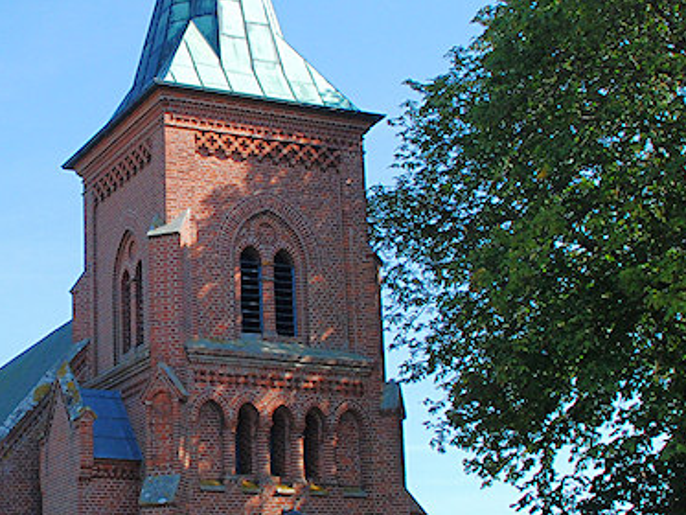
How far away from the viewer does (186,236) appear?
1022 inches

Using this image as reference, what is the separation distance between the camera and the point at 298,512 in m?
25.2

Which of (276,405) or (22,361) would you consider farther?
(22,361)

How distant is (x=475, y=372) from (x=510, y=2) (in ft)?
21.4

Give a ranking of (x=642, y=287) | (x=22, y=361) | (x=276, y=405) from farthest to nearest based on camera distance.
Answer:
(x=22, y=361), (x=276, y=405), (x=642, y=287)

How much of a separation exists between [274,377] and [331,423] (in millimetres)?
1430

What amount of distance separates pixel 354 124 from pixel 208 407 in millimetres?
6825

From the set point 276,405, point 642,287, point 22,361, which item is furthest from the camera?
point 22,361

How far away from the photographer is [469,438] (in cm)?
2635

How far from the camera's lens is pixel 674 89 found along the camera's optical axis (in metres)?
23.0

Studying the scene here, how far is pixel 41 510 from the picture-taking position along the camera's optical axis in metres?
27.1

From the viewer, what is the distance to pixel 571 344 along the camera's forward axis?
73.5ft

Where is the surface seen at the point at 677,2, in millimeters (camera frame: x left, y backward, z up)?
(-5187, -22301, 3968)

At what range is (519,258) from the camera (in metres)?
21.8

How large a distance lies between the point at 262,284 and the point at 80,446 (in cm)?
473

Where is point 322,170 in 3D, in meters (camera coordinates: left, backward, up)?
(0.42, -28.05, 1.75)

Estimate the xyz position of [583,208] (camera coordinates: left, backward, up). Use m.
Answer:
(-3.93, -23.29, 0.80)

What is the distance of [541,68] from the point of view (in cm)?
2359

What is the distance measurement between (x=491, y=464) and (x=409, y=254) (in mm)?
4932

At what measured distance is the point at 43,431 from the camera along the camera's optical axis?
89.9ft

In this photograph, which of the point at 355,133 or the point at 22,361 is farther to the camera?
the point at 22,361

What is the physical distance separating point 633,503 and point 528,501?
1869 millimetres

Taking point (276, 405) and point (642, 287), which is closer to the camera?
point (642, 287)
